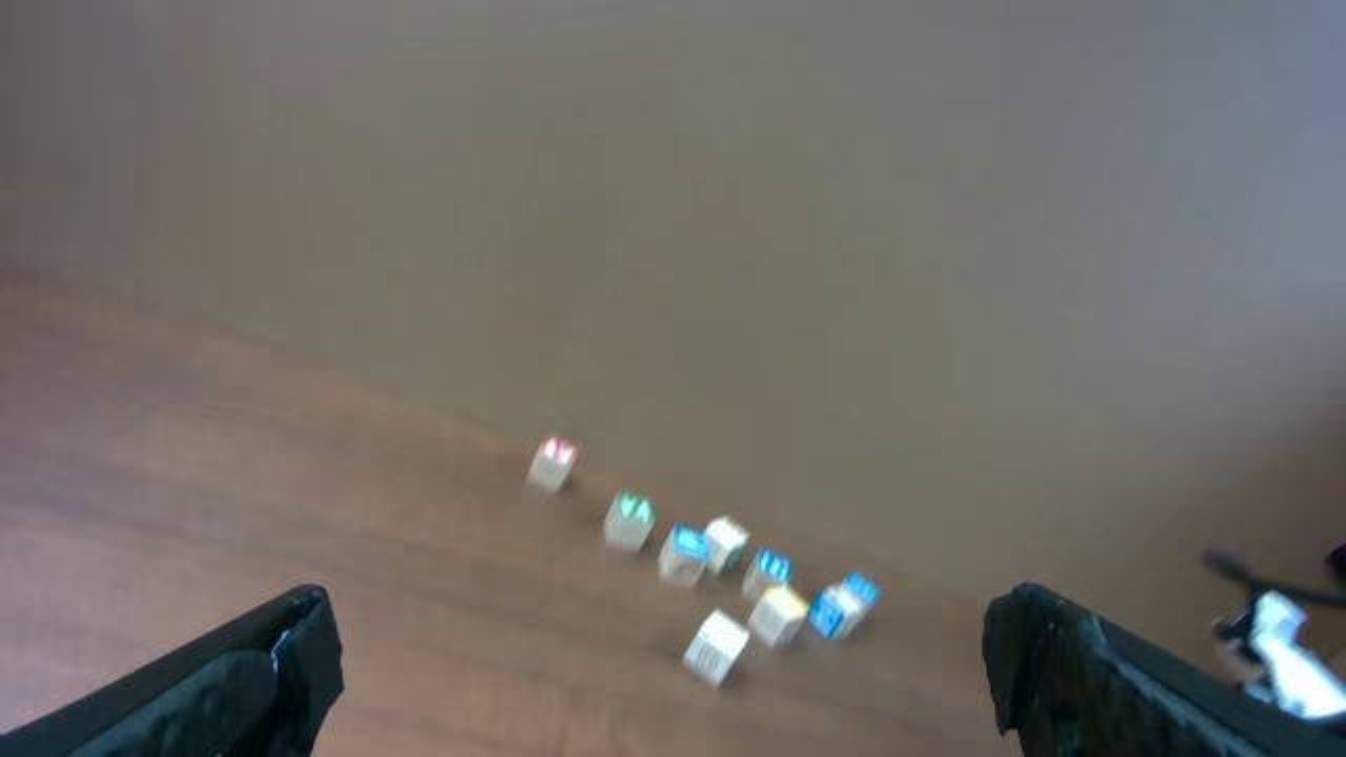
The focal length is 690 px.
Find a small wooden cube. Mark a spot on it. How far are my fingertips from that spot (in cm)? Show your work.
Where the fingertips would meet: at (667, 622), depth ≈ 9.5 cm
Small wooden cube: at (554, 461), depth ≈ 59.7 cm
Forward = object depth − fingertip depth = 59.7 − 9.5 = 50.2 cm
Right of the fingertips ≈ -10.4 cm
Down from the fingertips ≈ 3.7 cm
Straight-line distance = √(forward² + right² + down²) = √(50.2² + (-10.4)² + 3.7²) = 51.4 cm
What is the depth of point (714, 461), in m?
0.686
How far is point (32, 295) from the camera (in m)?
0.540
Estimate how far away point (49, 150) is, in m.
0.545
